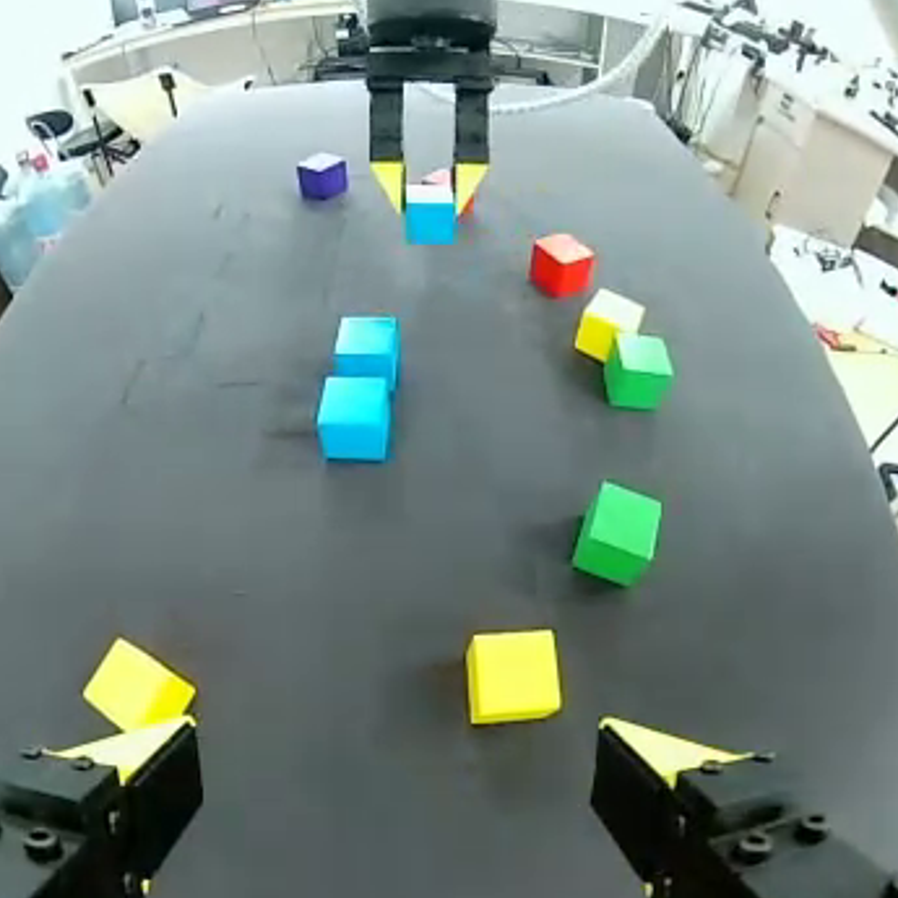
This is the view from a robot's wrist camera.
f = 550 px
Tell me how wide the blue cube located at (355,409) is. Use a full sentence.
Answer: The physical width of the blue cube located at (355,409) comes out to 3.3 centimetres.
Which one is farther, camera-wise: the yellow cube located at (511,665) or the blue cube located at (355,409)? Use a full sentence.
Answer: Seen from the camera, of the yellow cube located at (511,665) and the blue cube located at (355,409) the further one is the blue cube.
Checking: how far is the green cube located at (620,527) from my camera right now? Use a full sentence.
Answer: The distance from the camera to the green cube located at (620,527) is 21.9 centimetres.
